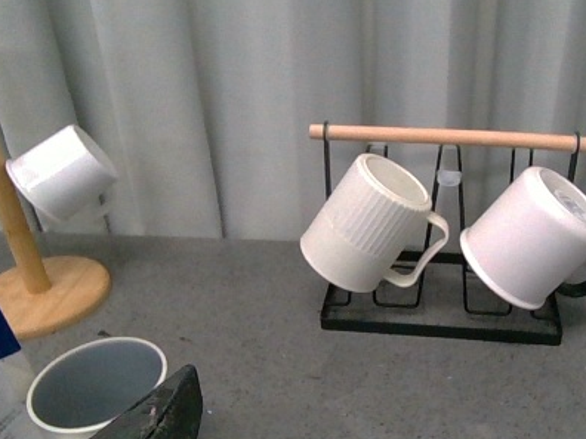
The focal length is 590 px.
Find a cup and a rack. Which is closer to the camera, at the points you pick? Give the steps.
Cup: pixel (376, 209), depth ~ 47.0 cm
Rack: pixel (449, 305), depth ~ 58.7 cm
Depths: 47.0 < 58.7
Closer to the camera: cup
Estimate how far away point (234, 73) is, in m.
0.610
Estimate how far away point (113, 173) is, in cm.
55.2
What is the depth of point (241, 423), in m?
0.456
